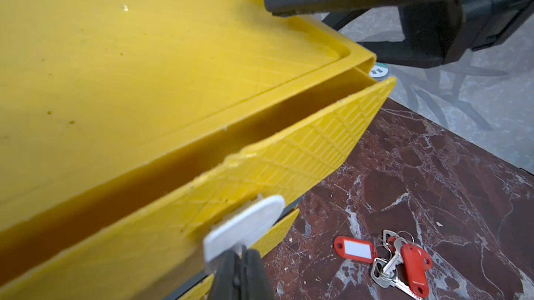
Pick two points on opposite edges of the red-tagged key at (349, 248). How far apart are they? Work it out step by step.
Physical size ~ 4.9 cm
Edge pixels: (333, 245), (376, 254)
Size in the image = sqrt((376 - 333)**2 + (254 - 245)**2) = 44 px
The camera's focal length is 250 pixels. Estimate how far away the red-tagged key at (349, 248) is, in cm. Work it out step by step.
Distance from the camera = focal length * physical size / size in the image = 250 * 4.9 / 44 = 27.8 cm
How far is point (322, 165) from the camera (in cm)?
12.0
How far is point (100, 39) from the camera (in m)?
0.115
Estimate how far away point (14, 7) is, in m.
0.124
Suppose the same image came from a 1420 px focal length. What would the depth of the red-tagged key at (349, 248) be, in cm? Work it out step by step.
Distance from the camera = focal length * physical size / size in the image = 1420 * 4.9 / 44 = 158.1 cm
